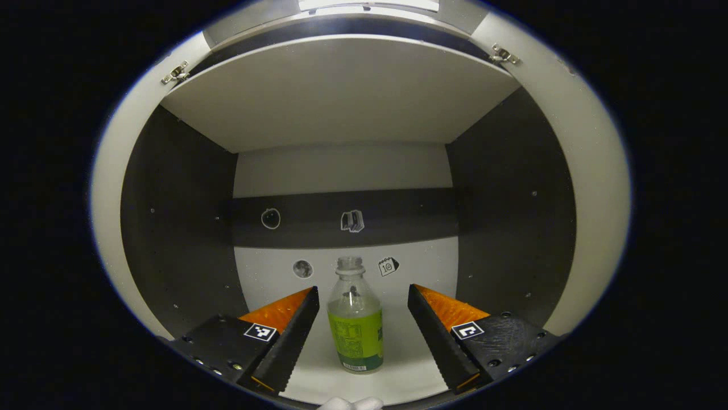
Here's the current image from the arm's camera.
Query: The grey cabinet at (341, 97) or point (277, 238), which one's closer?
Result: grey cabinet at (341, 97)
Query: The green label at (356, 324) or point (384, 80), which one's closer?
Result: green label at (356, 324)
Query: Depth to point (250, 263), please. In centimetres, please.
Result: 29.8
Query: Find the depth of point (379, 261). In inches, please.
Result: 13.0
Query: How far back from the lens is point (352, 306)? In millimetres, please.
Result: 157
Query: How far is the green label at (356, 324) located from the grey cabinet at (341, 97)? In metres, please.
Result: 0.302
